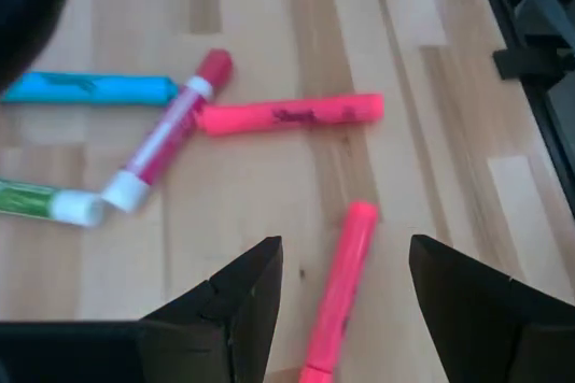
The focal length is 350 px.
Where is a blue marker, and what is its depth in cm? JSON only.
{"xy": [84, 89], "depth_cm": 20.7}
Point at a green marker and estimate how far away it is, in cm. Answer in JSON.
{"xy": [30, 200], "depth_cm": 18.3}
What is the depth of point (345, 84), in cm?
25.4
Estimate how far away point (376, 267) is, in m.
0.21
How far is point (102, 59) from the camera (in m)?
0.23
